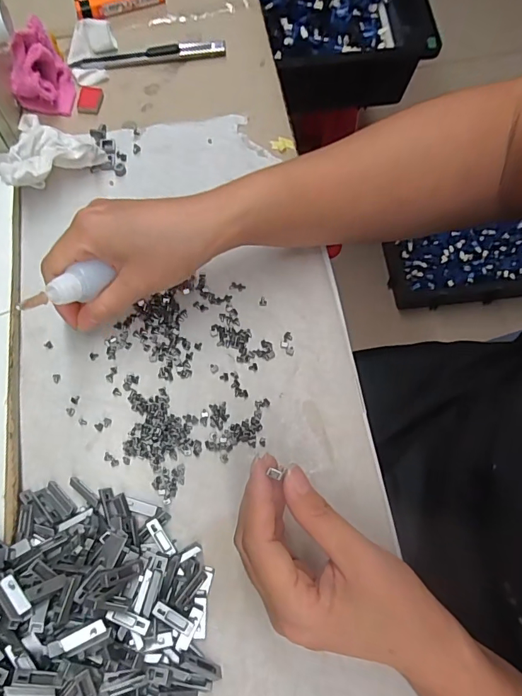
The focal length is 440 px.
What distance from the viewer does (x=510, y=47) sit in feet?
5.046

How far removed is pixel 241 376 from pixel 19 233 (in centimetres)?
19.8

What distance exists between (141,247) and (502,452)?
0.227m

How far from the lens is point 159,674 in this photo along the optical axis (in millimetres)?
207

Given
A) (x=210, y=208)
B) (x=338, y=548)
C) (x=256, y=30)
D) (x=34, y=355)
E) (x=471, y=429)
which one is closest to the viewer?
(x=338, y=548)

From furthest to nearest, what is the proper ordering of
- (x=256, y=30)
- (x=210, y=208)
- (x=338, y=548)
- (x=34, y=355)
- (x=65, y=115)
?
(x=256, y=30), (x=65, y=115), (x=34, y=355), (x=210, y=208), (x=338, y=548)

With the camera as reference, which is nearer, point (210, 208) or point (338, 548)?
point (338, 548)

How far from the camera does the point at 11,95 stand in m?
0.370

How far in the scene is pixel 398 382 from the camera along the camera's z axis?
40.6 centimetres

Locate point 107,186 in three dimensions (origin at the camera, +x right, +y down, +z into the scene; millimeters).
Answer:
(-124, -125, 355)

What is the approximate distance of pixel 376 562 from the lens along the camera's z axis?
196mm

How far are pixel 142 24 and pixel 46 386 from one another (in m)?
0.347

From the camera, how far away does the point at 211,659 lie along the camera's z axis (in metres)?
0.225

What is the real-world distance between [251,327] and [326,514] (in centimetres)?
14.5

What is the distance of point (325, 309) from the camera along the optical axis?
0.318 metres

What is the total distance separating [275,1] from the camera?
2.190 ft

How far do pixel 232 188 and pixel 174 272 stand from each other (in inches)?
2.33

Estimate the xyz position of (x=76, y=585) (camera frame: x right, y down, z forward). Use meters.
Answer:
(-0.099, 0.128, 0.211)

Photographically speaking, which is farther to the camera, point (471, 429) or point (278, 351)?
point (471, 429)

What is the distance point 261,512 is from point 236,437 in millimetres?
85

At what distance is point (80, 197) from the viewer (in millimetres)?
349

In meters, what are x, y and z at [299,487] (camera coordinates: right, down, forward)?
(0.018, 0.069, 0.210)

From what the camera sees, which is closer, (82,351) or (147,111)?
(82,351)
